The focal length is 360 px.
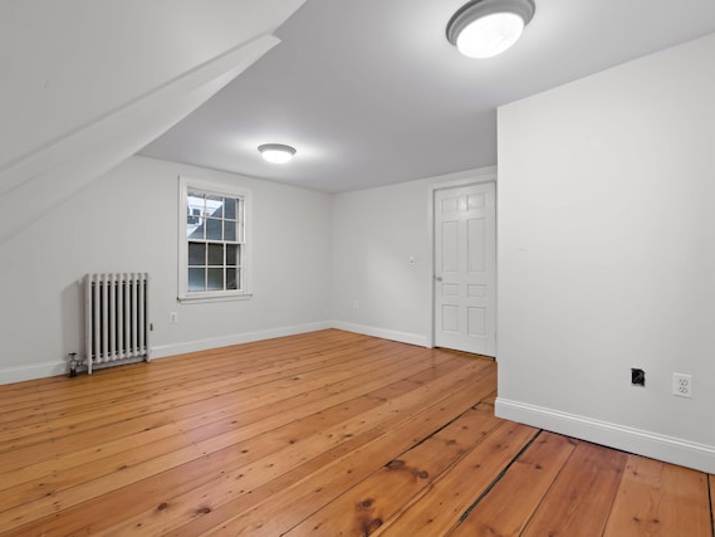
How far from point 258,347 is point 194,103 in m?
3.22

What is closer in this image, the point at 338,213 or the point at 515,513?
the point at 515,513

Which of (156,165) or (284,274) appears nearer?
(156,165)

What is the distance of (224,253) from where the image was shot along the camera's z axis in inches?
187

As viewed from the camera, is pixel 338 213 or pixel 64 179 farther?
pixel 338 213

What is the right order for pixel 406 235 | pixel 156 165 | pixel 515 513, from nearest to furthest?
pixel 515 513 → pixel 156 165 → pixel 406 235

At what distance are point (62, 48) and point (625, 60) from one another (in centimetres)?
272

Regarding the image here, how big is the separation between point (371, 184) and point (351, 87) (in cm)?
289

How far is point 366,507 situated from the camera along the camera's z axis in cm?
158

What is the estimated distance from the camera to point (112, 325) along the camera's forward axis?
3560 millimetres

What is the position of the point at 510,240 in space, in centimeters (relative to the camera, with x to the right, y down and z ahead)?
(109, -20, 257)

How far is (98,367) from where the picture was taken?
140 inches

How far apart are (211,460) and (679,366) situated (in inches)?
103

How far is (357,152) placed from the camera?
3.80 metres

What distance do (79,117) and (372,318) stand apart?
16.1ft

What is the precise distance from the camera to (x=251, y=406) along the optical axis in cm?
267

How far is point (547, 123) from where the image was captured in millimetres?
2430

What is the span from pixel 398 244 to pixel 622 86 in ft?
10.7

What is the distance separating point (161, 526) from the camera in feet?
4.68

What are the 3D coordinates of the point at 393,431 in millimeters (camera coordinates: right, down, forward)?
(233, 1061, 2315)

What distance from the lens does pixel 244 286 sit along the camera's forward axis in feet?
16.0

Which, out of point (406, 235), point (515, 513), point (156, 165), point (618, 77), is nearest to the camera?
point (515, 513)

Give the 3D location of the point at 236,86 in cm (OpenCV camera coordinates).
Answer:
(-81, -122, 237)
